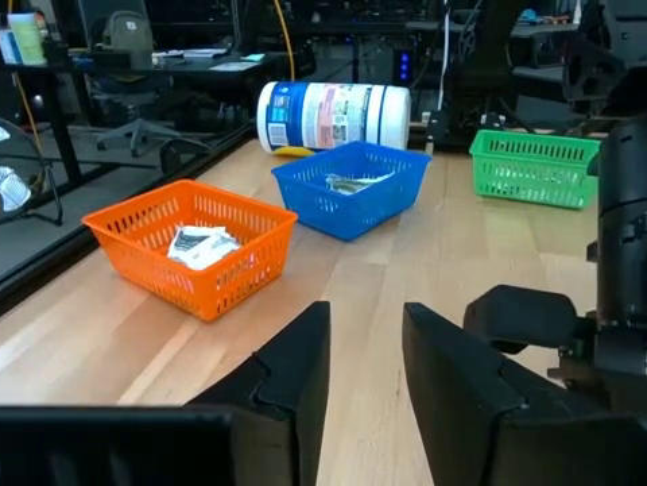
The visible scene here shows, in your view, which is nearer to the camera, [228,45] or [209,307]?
[209,307]

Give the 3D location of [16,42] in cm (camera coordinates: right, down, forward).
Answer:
(-158.3, -103.5, 226.6)

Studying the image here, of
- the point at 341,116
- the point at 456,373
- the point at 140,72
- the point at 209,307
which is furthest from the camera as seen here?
the point at 140,72

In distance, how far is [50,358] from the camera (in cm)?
30.0

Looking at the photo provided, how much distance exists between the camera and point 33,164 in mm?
2624

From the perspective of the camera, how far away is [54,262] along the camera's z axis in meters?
0.39

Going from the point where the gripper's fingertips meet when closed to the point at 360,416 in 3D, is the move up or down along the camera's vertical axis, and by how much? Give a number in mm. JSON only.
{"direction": "down", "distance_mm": 82}

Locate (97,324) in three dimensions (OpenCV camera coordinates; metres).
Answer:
(-0.171, 0.062, 0.332)

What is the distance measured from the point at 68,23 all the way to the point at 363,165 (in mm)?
3978

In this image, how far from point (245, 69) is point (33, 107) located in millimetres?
2301

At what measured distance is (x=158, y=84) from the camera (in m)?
2.44

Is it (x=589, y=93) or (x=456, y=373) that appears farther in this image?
(x=589, y=93)

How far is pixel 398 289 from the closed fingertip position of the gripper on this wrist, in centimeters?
26.5

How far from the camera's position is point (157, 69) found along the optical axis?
2.08 meters

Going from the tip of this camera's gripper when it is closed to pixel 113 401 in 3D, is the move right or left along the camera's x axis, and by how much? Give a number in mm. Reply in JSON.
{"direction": "left", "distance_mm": 140}

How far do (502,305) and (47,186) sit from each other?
310.9cm

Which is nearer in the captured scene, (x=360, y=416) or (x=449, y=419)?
(x=449, y=419)

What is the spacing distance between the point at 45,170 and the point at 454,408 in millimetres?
3131

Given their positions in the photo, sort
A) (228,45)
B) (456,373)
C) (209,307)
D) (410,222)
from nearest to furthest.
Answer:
1. (456,373)
2. (209,307)
3. (410,222)
4. (228,45)

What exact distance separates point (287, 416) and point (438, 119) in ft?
2.49

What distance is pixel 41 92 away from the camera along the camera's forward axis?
2980 millimetres

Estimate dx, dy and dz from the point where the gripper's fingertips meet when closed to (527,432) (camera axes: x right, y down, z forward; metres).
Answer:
(0.013, 0.002, -0.058)

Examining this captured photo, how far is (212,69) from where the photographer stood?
1.94 m

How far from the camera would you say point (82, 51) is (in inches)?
96.84

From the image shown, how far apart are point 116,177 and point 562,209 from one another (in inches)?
130.46

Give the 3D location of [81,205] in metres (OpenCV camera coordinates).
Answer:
(-1.544, -0.236, 2.797)

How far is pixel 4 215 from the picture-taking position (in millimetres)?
2455
